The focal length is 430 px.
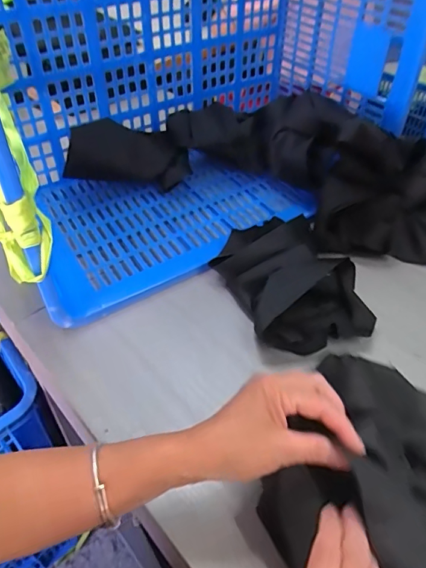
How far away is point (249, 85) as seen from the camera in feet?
2.739

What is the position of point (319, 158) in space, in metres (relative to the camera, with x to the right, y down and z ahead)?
(0.169, -0.200, 0.673)

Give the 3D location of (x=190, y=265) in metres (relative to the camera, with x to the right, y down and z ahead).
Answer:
(-0.033, -0.029, 0.626)

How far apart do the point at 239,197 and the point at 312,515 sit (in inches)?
19.32

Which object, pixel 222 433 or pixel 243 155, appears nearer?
pixel 222 433

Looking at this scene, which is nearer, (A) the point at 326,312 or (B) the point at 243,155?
(A) the point at 326,312

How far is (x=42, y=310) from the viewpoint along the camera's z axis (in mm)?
589

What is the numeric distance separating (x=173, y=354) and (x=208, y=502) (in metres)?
0.181

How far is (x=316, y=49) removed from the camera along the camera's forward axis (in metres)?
0.747

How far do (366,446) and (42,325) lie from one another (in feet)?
1.343

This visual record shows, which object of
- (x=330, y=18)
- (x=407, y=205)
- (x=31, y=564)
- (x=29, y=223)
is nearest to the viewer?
(x=29, y=223)

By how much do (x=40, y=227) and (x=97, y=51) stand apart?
358mm

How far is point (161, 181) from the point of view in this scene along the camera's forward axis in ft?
2.338

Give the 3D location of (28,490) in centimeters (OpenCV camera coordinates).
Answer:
(-14.6, 15.9, 36.3)

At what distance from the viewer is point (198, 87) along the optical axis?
0.776 m

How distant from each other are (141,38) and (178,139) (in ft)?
0.573

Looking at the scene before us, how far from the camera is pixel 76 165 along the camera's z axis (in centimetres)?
68.7

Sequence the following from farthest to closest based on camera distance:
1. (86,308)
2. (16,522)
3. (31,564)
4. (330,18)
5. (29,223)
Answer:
(31,564), (330,18), (86,308), (29,223), (16,522)

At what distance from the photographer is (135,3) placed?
0.618 m

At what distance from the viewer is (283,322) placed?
586 millimetres

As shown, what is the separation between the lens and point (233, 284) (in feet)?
1.990

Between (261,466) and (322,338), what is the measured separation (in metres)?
0.206

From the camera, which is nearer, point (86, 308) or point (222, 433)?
point (222, 433)
